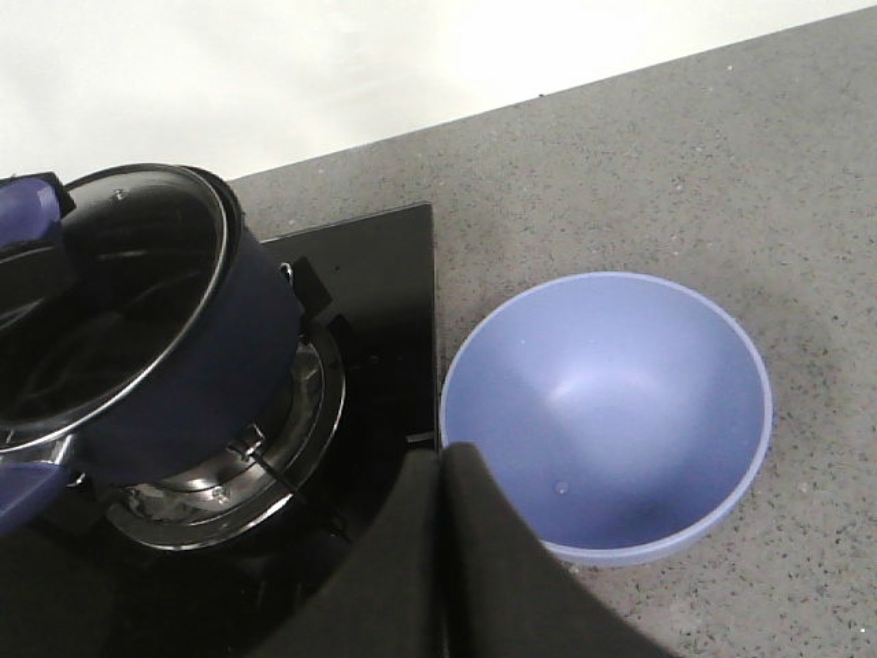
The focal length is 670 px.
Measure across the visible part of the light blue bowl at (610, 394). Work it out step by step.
Real size ≈ 14.9 cm
Edge pixels: (509, 302), (724, 516)
Apparent size = √((724 - 509)² + (516 - 302)²) = 303 px
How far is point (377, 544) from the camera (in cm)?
8.2
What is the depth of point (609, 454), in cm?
36.1
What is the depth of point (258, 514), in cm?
39.6
